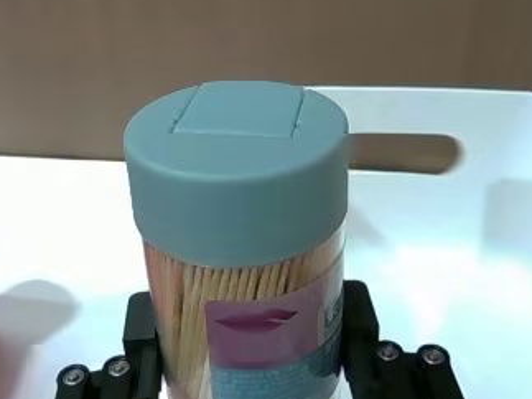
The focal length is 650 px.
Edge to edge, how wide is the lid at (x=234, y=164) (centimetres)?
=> Around 4.2 centimetres across.
